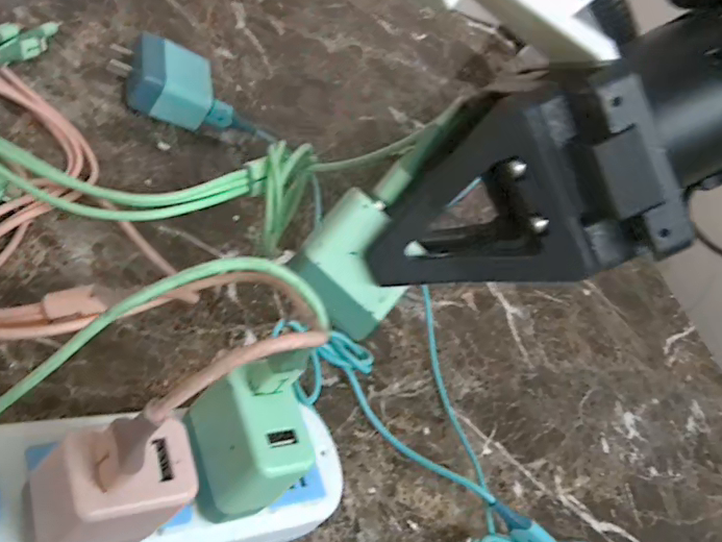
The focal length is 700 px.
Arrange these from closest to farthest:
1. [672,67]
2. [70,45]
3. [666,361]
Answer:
[672,67]
[70,45]
[666,361]

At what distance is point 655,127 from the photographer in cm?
26.9

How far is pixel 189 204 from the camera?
35.8 centimetres

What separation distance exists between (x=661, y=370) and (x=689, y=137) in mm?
400

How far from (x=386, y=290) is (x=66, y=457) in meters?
0.14

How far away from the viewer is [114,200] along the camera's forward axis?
13.08 inches

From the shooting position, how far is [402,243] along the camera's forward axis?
280 mm

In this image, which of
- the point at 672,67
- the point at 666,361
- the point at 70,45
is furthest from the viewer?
the point at 666,361

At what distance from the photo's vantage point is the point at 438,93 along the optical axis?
0.66m

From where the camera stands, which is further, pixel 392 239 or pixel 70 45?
pixel 70 45

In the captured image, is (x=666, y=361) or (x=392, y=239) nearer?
(x=392, y=239)

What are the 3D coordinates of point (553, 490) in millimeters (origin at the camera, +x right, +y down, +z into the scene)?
(112, 123, 452)

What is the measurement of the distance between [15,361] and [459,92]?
516 mm

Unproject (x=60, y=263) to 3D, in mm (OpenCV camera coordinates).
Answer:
(-139, -3, 305)

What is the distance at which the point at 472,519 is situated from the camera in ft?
1.29

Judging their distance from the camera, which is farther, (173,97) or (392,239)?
(173,97)

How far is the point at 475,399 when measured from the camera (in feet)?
1.48

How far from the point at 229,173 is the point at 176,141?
1.41 inches

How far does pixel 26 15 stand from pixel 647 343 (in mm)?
542

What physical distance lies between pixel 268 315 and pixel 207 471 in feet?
0.43

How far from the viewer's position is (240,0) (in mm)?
526

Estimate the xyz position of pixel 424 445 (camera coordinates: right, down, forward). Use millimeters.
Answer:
(31, 89, 399)

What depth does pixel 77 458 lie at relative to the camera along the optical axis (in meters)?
0.19
